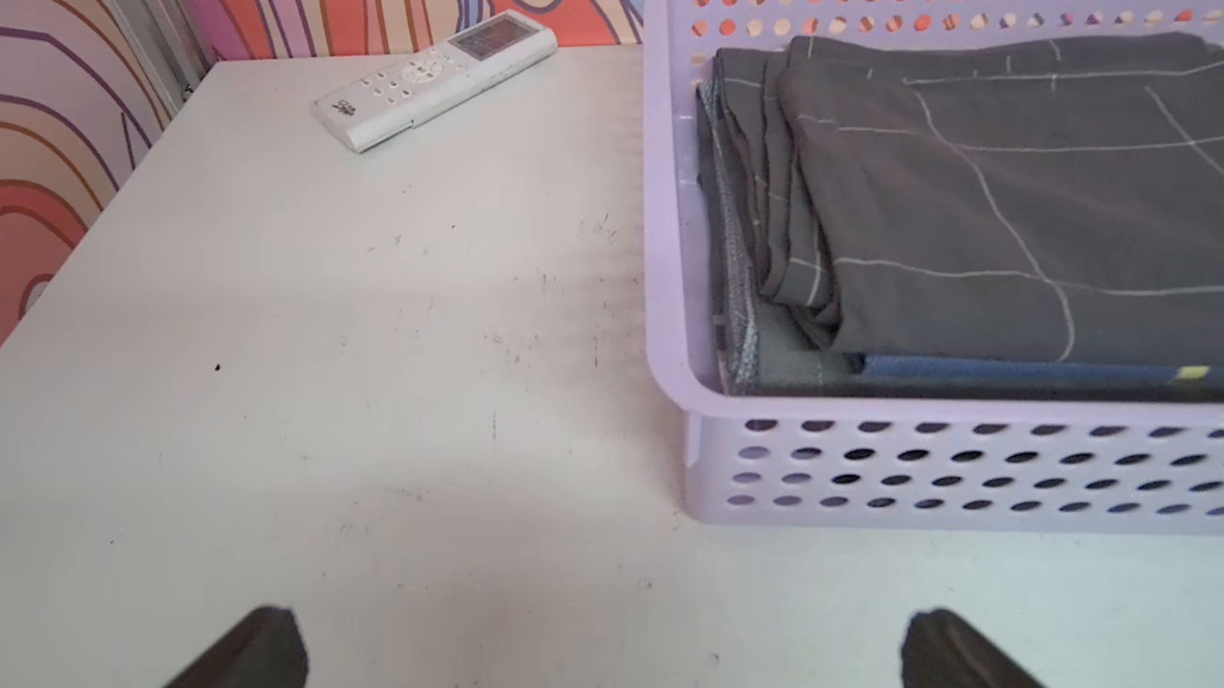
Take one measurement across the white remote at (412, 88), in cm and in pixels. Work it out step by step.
Actual size ≈ 15.3 cm
Endpoints: (330, 130), (541, 25)
Size in pixels = √((541 − 330)² + (130 − 25)²) = 236 px
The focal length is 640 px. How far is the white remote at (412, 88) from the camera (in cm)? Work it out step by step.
Distance from the camera = focal length × actual size ÷ size in pixels = 640 × 15.3 ÷ 236 = 41.5 cm
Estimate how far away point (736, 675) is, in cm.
19.2
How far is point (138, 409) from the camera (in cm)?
26.8
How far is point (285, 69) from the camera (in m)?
0.454
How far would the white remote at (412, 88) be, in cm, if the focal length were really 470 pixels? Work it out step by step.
Distance from the camera = focal length × actual size ÷ size in pixels = 470 × 15.3 ÷ 236 = 30.5 cm
